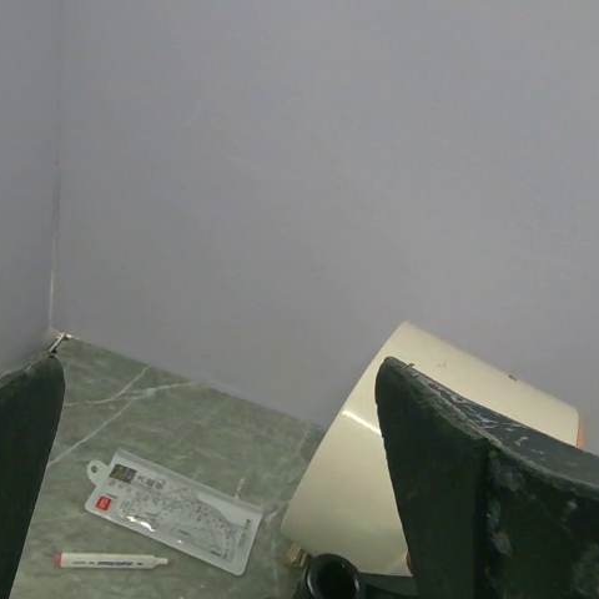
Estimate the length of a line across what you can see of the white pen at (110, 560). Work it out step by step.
True span ≈ 10.8 cm
Edge pixels: (54, 560), (169, 561)
Span in the image = √((169 − 54)² + (561 − 560)²) = 115 px
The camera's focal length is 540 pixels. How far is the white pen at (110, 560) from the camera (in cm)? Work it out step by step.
Depth = focal length × true span ÷ span in the image = 540 × 10.8 ÷ 115 = 50.7 cm
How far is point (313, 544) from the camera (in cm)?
46.9
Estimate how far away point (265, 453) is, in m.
0.66
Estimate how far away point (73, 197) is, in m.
0.64
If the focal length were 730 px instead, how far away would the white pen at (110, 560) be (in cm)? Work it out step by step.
Depth = focal length × true span ÷ span in the image = 730 × 10.8 ÷ 115 = 68.6 cm
